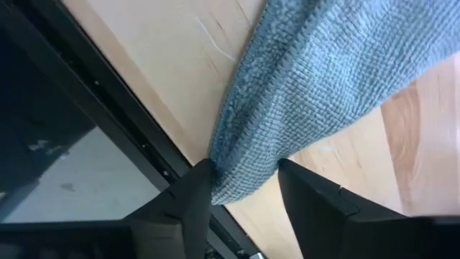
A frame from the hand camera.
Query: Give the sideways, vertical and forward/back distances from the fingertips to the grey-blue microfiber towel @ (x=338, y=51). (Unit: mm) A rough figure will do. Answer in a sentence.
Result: Shift 34 millimeters to the right, 52 millimeters up and 3 millimeters forward.
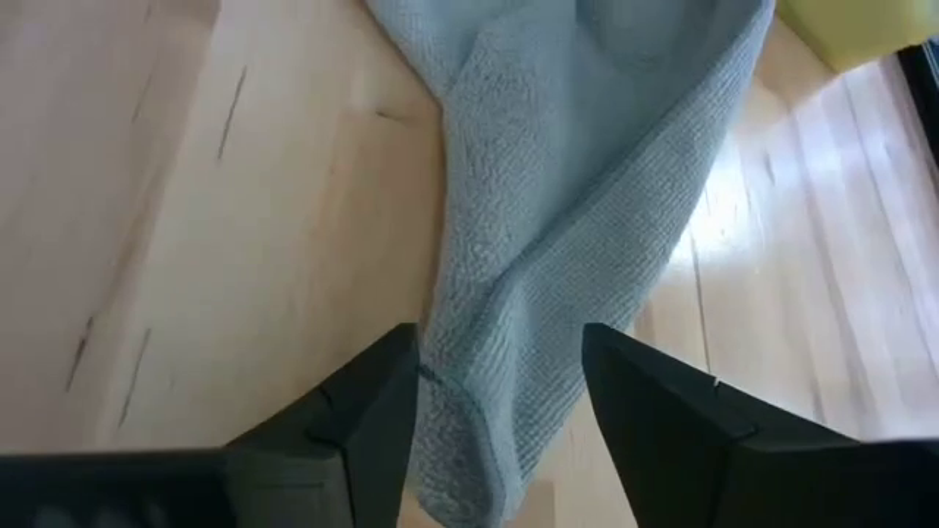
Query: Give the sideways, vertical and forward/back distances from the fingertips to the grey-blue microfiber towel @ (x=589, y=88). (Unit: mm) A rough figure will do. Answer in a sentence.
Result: Shift 41 millimeters to the right, 55 millimeters up and 121 millimeters forward.
